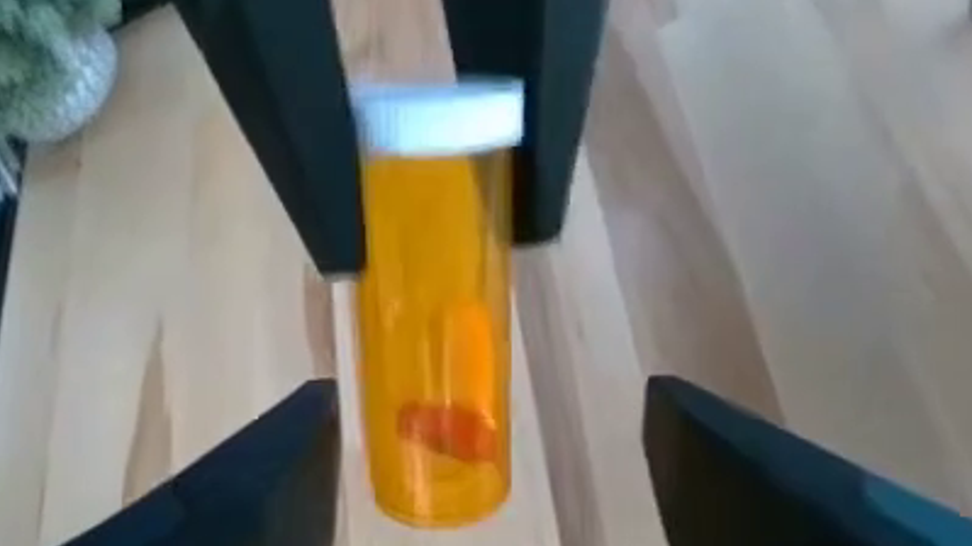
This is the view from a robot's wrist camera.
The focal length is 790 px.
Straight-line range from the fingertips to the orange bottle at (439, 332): 2.0 cm.
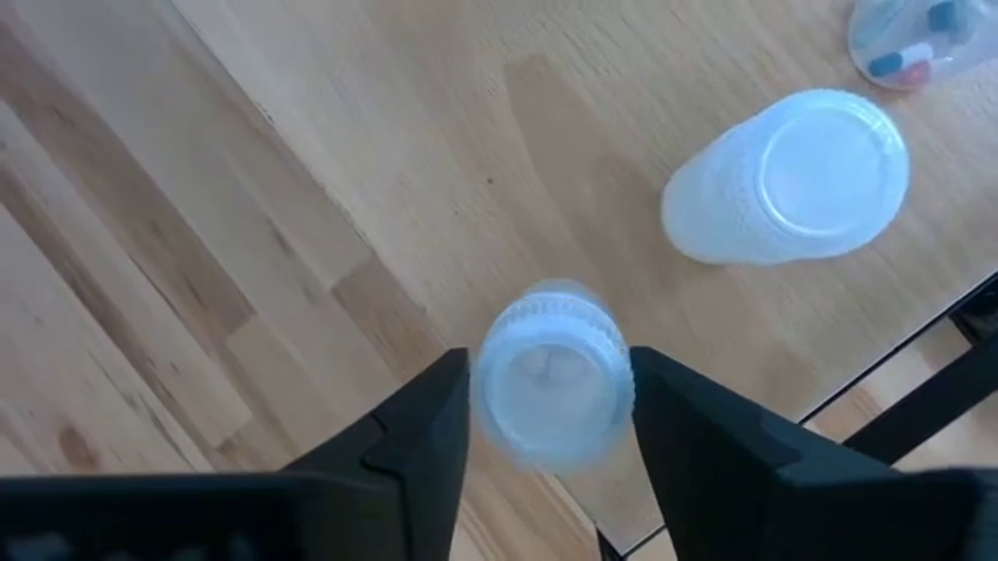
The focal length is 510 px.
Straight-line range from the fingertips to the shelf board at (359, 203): 8.8 cm.
